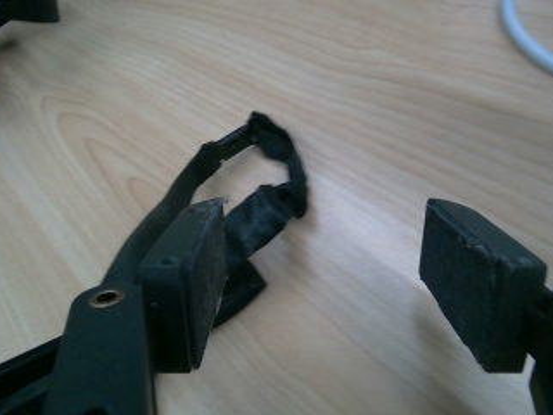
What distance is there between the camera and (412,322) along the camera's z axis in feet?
0.388

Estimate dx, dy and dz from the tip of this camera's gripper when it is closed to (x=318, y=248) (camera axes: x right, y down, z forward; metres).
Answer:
(0.002, 0.009, 0.029)

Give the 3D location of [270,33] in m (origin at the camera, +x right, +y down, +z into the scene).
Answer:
(-0.003, -0.102, 0.221)

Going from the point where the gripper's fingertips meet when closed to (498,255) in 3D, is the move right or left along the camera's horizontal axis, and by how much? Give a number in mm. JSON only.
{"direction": "right", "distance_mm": 26}

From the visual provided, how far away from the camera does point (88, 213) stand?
7.28 inches

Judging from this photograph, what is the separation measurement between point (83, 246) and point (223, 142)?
8.0cm

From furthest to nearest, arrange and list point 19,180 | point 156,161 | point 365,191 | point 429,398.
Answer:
point 19,180 → point 156,161 → point 365,191 → point 429,398

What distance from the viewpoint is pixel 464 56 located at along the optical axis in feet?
0.556

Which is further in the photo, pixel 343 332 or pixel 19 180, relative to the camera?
pixel 19 180

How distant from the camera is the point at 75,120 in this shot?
0.753 feet

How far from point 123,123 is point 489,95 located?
18.6 cm

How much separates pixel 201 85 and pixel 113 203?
0.266 ft

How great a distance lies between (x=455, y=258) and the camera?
0.260 feet

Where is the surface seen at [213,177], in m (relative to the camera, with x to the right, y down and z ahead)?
(-0.029, -0.014, 0.175)

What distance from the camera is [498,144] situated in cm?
14.1

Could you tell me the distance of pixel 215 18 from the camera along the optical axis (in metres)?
0.247

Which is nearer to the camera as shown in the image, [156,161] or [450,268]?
[450,268]

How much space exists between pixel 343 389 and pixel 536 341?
0.065 metres

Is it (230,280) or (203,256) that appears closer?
(203,256)

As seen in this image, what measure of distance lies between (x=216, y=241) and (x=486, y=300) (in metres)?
0.057

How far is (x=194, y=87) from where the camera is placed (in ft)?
0.702

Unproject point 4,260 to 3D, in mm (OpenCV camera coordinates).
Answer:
(-129, 25, 184)

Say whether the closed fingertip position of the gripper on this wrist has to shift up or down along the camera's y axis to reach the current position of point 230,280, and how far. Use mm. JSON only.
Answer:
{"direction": "down", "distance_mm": 19}

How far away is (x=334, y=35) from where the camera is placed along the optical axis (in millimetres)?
203

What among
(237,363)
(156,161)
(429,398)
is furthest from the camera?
(156,161)

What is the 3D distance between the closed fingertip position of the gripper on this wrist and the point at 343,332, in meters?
0.037

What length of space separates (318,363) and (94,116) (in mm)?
192
